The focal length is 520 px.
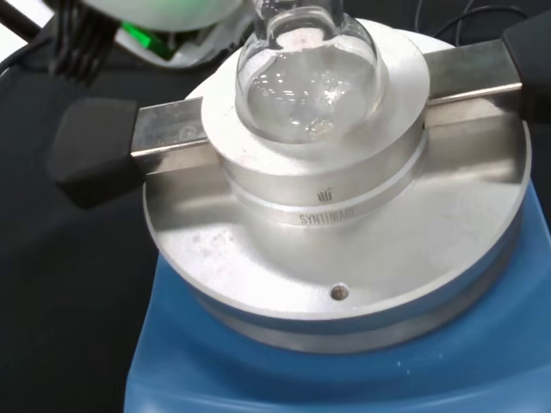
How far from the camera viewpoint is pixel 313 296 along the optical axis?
0.17 meters

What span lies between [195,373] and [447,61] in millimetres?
144

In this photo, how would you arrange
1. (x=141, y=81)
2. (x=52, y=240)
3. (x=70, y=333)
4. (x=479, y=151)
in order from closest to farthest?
(x=479, y=151) → (x=70, y=333) → (x=52, y=240) → (x=141, y=81)

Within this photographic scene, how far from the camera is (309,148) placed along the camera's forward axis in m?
0.17

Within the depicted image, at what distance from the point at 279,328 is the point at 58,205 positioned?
8.50 inches

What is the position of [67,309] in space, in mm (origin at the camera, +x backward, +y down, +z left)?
(-286, 55, 113)

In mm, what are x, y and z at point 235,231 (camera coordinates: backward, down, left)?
(-190, 9, 15)

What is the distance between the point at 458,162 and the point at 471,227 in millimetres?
27

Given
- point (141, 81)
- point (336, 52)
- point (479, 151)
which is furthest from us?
point (141, 81)

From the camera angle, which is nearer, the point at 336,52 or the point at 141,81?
the point at 336,52

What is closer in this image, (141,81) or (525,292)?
(525,292)

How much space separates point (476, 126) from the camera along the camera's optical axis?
0.608 feet

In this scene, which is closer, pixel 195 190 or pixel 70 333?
pixel 195 190

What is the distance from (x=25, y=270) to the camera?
308 mm

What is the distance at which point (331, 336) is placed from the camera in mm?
177

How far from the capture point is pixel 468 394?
0.556 feet

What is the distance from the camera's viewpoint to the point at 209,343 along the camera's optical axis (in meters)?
0.20

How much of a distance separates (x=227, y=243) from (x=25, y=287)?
6.76 inches

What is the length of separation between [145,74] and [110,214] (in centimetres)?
13.3

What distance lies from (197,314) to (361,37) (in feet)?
0.40

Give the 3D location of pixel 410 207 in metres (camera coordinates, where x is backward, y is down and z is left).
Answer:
(-0.180, 0.000, -0.045)

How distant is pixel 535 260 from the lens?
0.637ft

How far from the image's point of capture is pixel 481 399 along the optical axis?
16.7cm
